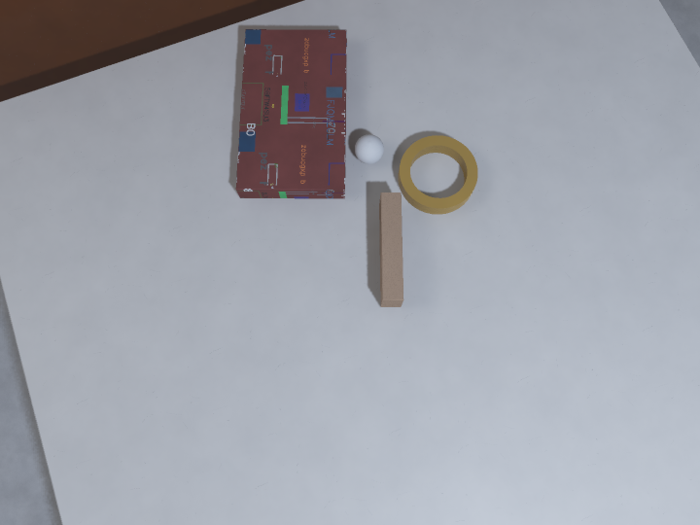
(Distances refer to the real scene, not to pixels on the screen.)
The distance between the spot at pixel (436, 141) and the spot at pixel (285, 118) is 21 centimeters.
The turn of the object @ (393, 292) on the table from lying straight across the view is 90 degrees.
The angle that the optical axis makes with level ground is 75 degrees.
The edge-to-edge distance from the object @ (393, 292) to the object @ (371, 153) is 5 centimeters.
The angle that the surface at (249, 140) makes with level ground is 0 degrees.
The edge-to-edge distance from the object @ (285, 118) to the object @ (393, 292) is 5 centimeters.
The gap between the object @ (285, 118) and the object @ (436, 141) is 7 centimeters.
